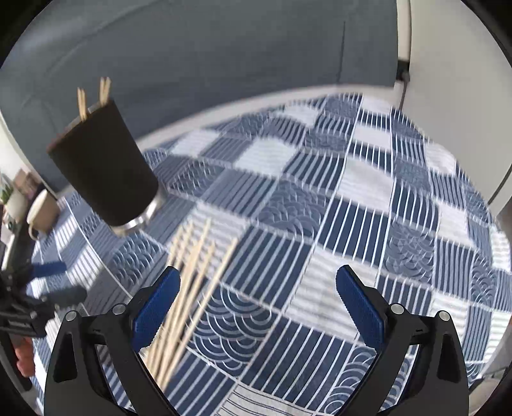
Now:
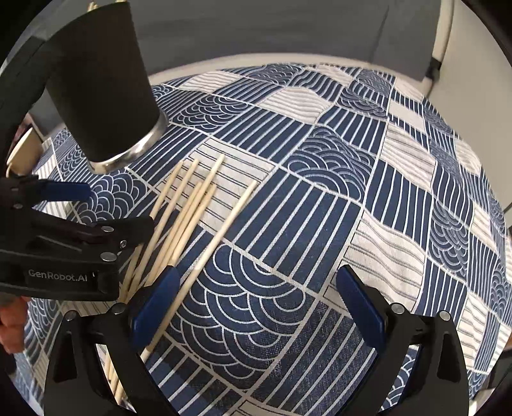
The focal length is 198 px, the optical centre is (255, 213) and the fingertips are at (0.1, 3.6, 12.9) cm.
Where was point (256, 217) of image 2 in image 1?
[237, 264]
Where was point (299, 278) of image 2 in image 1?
[267, 301]
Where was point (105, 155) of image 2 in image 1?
[121, 220]
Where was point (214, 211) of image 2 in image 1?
[208, 262]
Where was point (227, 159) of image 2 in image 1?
[213, 220]
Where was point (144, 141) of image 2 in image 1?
[150, 209]
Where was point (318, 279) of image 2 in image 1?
[281, 301]
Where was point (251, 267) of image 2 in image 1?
[235, 297]
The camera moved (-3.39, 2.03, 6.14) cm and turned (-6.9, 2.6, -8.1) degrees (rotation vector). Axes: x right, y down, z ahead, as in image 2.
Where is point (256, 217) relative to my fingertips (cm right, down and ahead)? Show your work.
Same point in image 1: (237, 264)
Lens distortion: small
With the camera's turn undone = (237, 264) rotated by (6.9, -2.6, 8.1) degrees = (223, 236)
Shift in x = 223 - 256 = -33 px
Pixels from centre = 223 - 255 = -32 px
Depth = (focal length * move right - pixels from centre * move ahead) / shift = (198 * (-3.39) - (-32) * 6.14) / (-33) = (-671.22 - (-196.48)) / (-33) = -474.74 / (-33) = 14.4 cm
Right of the camera = (x - centre x) * depth / focal length = (256 - 255) * 14.4 / 198 = 0.1 cm
Down from the camera = (y - centre y) * depth / focal length = (217 - 213) * 14.4 / 198 = 0.3 cm
Offset = (right, down, depth) - fingertips = (0.1, 0.3, 14.4) - (0.1, 3.6, 12.9) = (0.0, -3.3, 1.5) cm
If I closed now, would that point be between the fingertips? no
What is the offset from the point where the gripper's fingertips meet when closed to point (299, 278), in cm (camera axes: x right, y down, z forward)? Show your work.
Same point in image 1: (267, 301)
Lens distortion: small
With the camera's turn undone = (267, 301) rotated by (6.9, -2.6, 8.1) degrees = (247, 274)
Shift in x = 247 - 299 = -52 px
Pixels from centre = 247 - 255 = -8 px
Depth = (focal length * move right - pixels from centre * move ahead) / shift = (198 * (-3.39) - (-8) * 6.14) / (-52) = (-671.22 - (-49.12)) / (-52) = -622.1 / (-52) = 12.0 cm
Right of the camera ~ 2.8 cm
Down from the camera ~ 4.2 cm
Offset = (right, down, depth) - fingertips = (2.8, 4.2, 12.0) - (0.1, 3.6, 12.9) = (2.7, 0.6, -0.9) cm
If I closed now, would that point be between the fingertips? maybe
